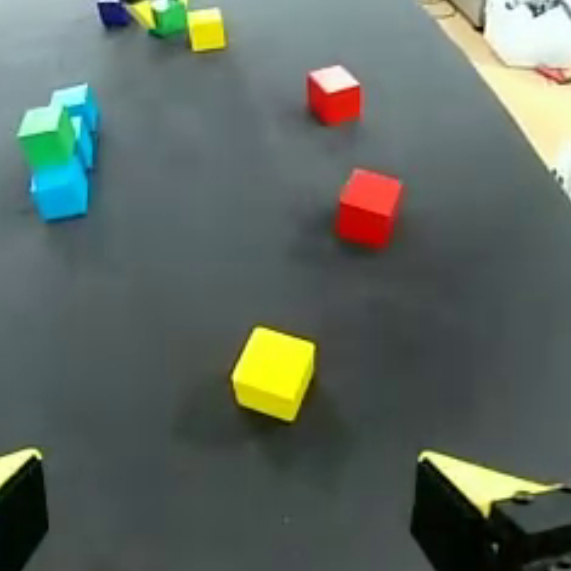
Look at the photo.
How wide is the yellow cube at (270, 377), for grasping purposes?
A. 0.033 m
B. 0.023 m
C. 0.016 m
A. 0.033 m
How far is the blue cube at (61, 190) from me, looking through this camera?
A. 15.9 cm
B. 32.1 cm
B. 32.1 cm
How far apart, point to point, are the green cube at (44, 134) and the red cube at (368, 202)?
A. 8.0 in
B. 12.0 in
A. 8.0 in
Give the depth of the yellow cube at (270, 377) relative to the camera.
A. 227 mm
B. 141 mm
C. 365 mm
A. 227 mm
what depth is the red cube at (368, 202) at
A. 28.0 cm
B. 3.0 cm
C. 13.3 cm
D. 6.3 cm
A. 28.0 cm
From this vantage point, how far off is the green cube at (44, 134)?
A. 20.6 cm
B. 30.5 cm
B. 30.5 cm
